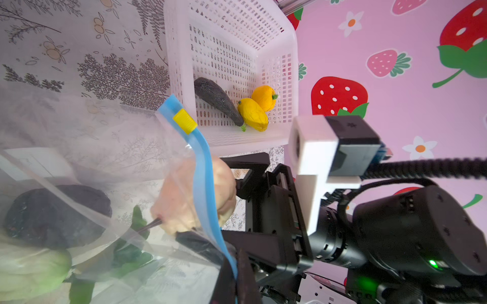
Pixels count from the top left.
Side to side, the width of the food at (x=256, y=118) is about 2.1 inches.
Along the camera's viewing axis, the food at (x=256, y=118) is 16.1 inches out.
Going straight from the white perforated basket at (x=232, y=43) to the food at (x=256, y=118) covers 6.8 inches.
